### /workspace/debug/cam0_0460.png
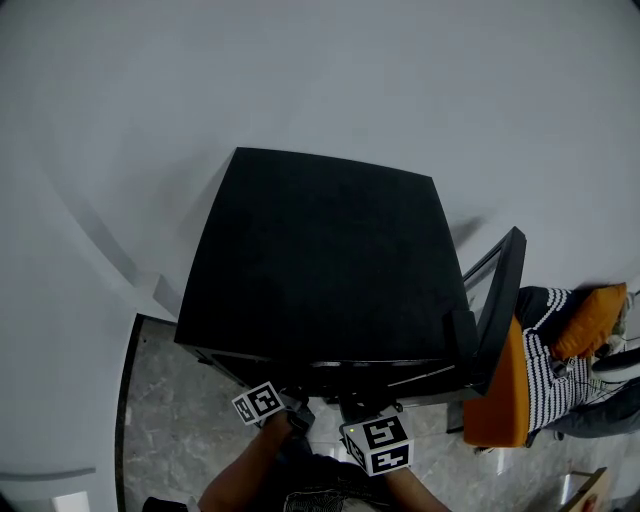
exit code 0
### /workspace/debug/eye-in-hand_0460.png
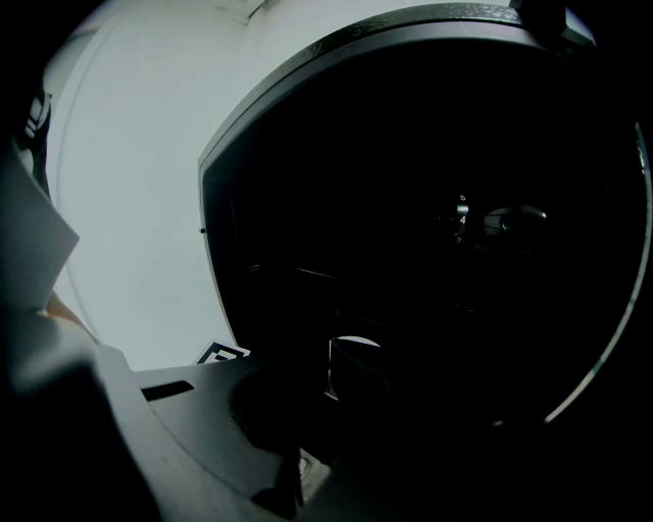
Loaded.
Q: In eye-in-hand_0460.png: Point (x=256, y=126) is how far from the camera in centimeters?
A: Roughly 8.8 centimeters.
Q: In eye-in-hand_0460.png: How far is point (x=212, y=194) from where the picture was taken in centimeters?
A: It's about 17.4 centimeters away.
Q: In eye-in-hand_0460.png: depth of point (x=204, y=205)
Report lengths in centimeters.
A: I'd say 17.1 centimeters.
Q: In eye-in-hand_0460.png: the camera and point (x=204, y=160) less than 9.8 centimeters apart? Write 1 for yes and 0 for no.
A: 0
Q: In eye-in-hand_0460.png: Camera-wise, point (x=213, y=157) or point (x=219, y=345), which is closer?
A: Point (x=213, y=157), by the look of it.
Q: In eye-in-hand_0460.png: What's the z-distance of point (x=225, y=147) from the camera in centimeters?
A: Somewhere near 11.2 centimeters.
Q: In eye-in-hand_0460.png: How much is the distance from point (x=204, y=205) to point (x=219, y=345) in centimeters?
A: About 19.8 centimeters, straight-line.
